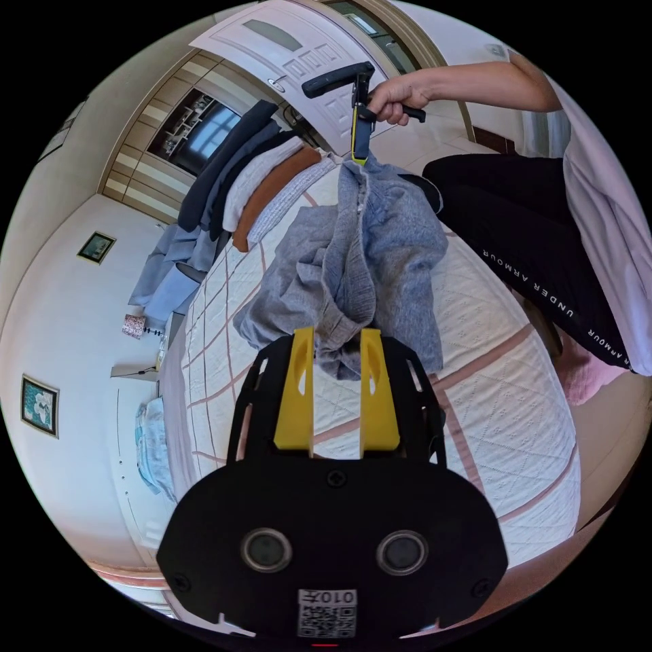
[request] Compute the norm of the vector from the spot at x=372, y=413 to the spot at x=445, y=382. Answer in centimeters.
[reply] 17.0 cm
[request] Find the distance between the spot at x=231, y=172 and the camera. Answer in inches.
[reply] 13.8 in
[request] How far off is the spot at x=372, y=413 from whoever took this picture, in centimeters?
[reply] 7.2 cm
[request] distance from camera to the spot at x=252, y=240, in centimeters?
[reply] 55.0 cm
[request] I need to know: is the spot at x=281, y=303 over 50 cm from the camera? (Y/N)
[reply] N
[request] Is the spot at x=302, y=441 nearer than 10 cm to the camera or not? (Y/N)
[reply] Y
